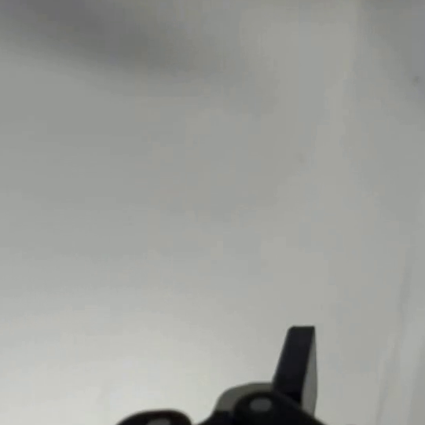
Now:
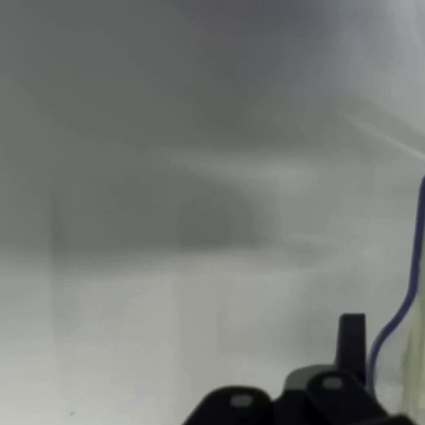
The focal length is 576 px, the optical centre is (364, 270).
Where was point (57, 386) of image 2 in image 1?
[374, 347]
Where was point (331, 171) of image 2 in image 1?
out of view
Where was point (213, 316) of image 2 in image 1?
out of view
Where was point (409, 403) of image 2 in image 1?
out of view
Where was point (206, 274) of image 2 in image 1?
out of view
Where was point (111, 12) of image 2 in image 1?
out of view
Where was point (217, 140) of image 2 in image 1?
out of view
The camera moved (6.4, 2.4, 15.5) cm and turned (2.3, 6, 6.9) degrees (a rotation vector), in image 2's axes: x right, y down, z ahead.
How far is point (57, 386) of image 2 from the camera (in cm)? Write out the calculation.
Same point in image 1: (374, 347)
Lens distortion: small
With the camera's turn undone = (374, 347) rotated by (-2.3, -6, -6.9) degrees = (324, 373)
Shift in x = 324 − 57 = 267 px
Pixels from centre = 324 − 364 = -40 px
Depth = (focal length × move right − pixels from centre × move ahead) / shift = (576 × 6.4 − (-40) × 15.5) / 267 = (3686.4 − (-620)) / 267 = 4306.4 / 267 = 16.1 cm
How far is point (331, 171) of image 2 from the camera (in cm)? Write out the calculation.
Same point in image 1: out of view, so can't triangulate
Estimated depth ≈ 20.2 cm
